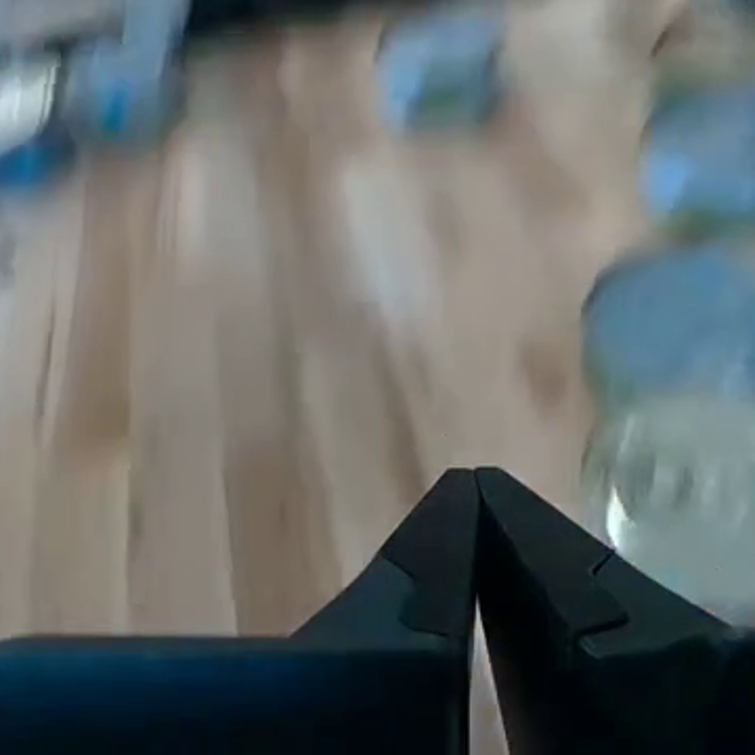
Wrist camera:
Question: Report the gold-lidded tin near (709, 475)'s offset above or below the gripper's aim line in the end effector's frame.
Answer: Down by 5.5 centimeters.

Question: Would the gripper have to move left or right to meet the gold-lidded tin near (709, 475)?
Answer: Right.

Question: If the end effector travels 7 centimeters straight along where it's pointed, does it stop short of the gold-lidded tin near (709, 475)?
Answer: Yep.

